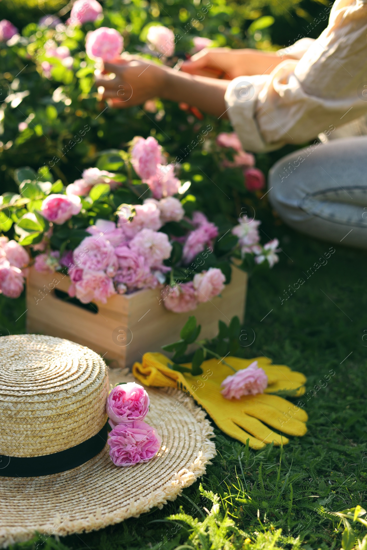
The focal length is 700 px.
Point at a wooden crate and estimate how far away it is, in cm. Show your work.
Position in the image: (124, 317)
Edges: (27, 317), (243, 315)
Apparent size = √((243 - 27)² + (317 - 315)²) = 216 px
True size ≈ 32.8 cm
Depth = focal length · true size / apparent size = 700 · 32.8 / 216 = 106.3 cm
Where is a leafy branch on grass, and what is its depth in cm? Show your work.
Position in the image: (202, 344)
Edges: (168, 364), (240, 329)
Apparent size = √((240 - 168)² + (364 - 329)²) = 80 px
True size ≈ 11.5 cm
Depth = focal length · true size / apparent size = 700 · 11.5 / 80 = 100.6 cm
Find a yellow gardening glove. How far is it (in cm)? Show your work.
Position in the image: (235, 409)
Edges: (134, 364), (306, 419)
Apparent size = √((306 - 134)² + (419 - 364)²) = 181 px
True size ≈ 25.3 cm
Depth = focal length · true size / apparent size = 700 · 25.3 / 181 = 97.8 cm
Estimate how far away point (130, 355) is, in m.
1.032
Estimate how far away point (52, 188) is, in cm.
107.6
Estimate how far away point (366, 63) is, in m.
1.039
